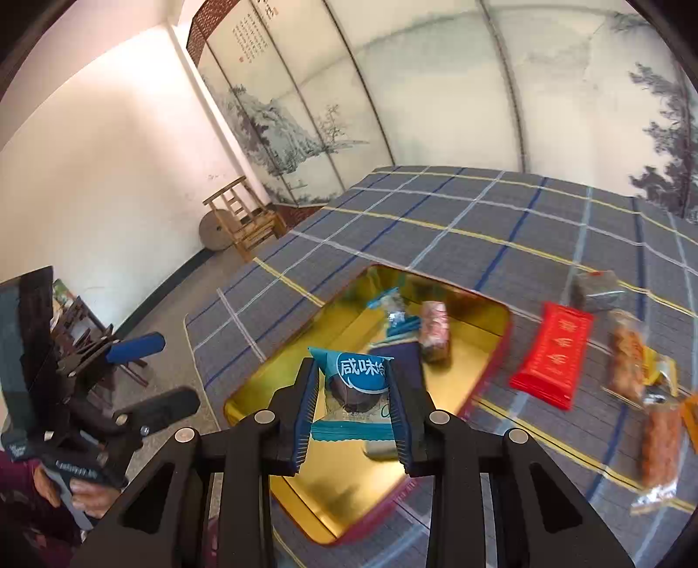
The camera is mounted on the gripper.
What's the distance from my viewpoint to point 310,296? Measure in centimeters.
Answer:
About 39.4 centimeters.
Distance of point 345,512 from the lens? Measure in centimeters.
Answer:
About 16.7 centimeters.
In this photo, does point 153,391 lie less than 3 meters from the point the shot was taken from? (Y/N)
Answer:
Y.
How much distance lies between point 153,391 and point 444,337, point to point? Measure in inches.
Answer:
About 76.9 inches.
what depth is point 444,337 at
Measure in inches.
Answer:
About 8.9 inches.
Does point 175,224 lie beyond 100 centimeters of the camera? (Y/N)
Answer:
Y.
